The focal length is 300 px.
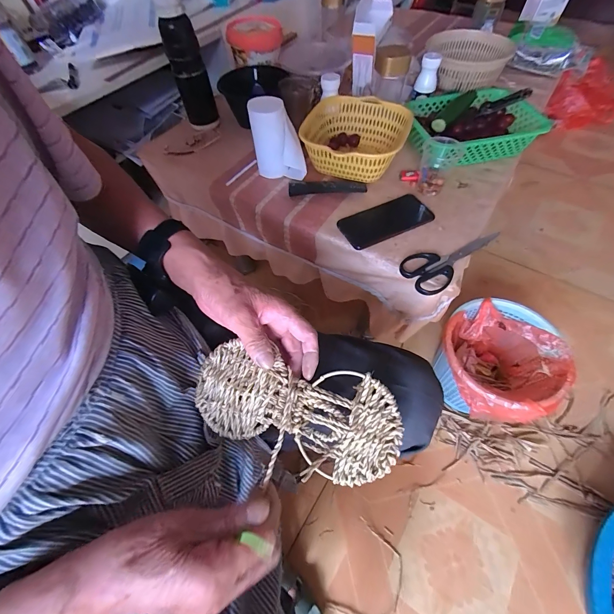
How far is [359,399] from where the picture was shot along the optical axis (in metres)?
0.305

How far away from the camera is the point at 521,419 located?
0.575m

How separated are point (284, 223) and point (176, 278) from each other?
0.273m

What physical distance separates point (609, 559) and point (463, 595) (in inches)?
10.86

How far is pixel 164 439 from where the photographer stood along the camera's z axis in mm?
317

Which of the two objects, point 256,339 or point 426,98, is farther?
point 426,98

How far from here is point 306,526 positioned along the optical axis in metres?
0.663

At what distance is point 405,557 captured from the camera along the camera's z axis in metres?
0.631

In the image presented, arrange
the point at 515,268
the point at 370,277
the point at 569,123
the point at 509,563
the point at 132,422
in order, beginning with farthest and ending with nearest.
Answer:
the point at 569,123 → the point at 515,268 → the point at 509,563 → the point at 370,277 → the point at 132,422

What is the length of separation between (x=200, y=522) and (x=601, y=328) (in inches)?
45.38

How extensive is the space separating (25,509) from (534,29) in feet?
4.270

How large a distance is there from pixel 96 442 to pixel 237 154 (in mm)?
623

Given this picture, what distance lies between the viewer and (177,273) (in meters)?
0.329

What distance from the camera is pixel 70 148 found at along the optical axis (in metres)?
0.287

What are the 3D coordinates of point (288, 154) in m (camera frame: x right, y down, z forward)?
(-0.034, -0.279, 0.552)

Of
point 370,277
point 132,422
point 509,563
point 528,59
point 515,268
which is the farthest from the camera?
point 515,268

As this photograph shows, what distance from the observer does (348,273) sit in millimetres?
572

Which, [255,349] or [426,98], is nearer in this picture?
[255,349]

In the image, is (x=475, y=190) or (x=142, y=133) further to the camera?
(x=142, y=133)

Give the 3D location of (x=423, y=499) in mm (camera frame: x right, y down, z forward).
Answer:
(264, 437, 685)

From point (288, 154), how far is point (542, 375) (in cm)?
69.8

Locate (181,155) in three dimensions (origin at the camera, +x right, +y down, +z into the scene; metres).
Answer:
(-0.277, -0.334, 0.667)

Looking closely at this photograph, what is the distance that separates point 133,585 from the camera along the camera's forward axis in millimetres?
208
